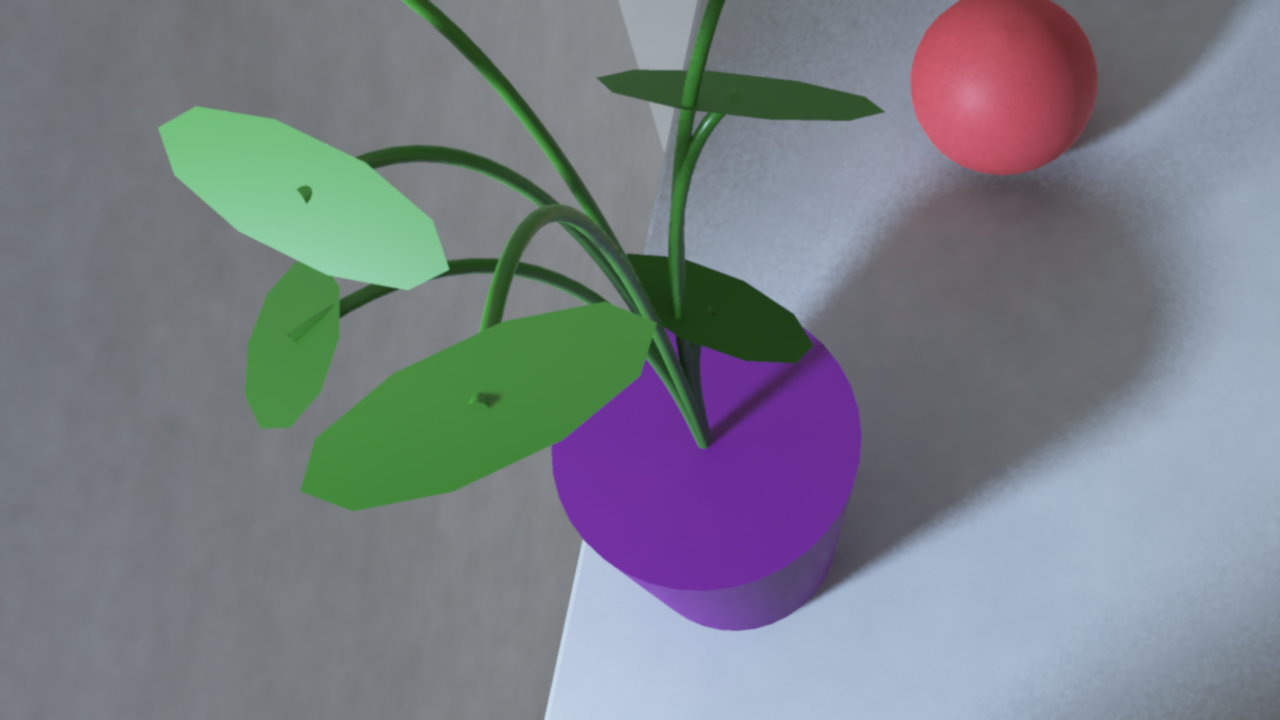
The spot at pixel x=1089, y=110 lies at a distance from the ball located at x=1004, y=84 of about 0.04 metres.
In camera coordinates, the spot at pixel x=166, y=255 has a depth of 0.97 metres.
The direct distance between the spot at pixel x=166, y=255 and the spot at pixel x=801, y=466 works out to 0.32 metres.
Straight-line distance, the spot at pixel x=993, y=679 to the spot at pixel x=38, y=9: 0.40 metres.
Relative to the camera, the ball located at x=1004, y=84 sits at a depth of 0.84 metres.
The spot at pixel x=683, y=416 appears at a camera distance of 0.78 metres.
